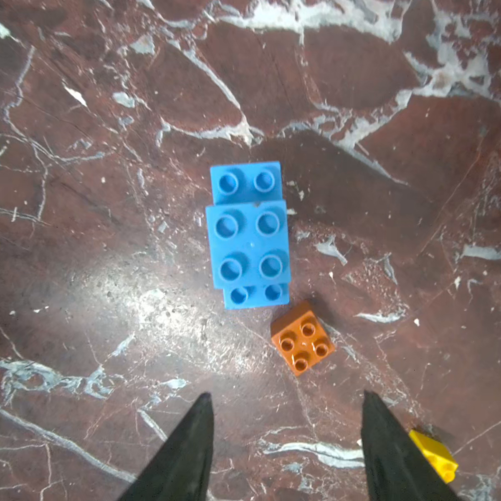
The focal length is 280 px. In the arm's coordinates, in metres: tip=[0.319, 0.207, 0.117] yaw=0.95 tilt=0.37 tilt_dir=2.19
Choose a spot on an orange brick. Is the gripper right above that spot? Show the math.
Orange brick: pixel (303, 343)
Spot straight below the gripper: (270, 304)
Gap right in the picture ≈ 0.021 m
Gap up in the picture ≈ -0.019 m
Picture right, in the arm's axes = (cos(yaw), sin(yaw)) = (cos(0.95), sin(0.95)) = (0.582, 0.813)
Picture up, in the arm's axes = (-sin(yaw), cos(yaw)) = (-0.813, 0.582)
Move = gap right · picture right + gap up · picture up = 0.021 · (0.582, 0.813) + (-0.019) · (-0.813, 0.582) = (0.028, 0.006) m
New position = tip + move = (0.319, 0.207) + (0.028, 0.006) = (0.347, 0.213) m
Distance to move = √(0.028² + 0.006²) = 0.029 m
Lined up (within 0.02 m)? 0.029 ≥ 0.02, so no
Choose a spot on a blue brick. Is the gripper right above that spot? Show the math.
Blue brick: pixel (241, 183)
Spot straight below the gripper: (270, 304)
Gap right in the picture ≈ -0.016 m
Gap up in the picture ≈ 0.072 m
Picture right, in the arm's axes = (cos(yaw), sin(yaw)) = (cos(0.95), sin(0.95)) = (0.582, 0.813)
Picture up, in the arm's axes = (-sin(yaw), cos(yaw)) = (-0.813, 0.582)
Move = gap right · picture right + gap up · picture up = -0.016 · (0.582, 0.813) + 0.072 · (-0.813, 0.582) = (-0.068, 0.029) m
New position = tip + move = (0.319, 0.207) + (-0.068, 0.029) = (0.251, 0.236) m
Distance to move = √((-0.068)² + 0.029²) = 0.074 m
Lined up (within 0.02 m)? 0.074 ≥ 0.02, so no
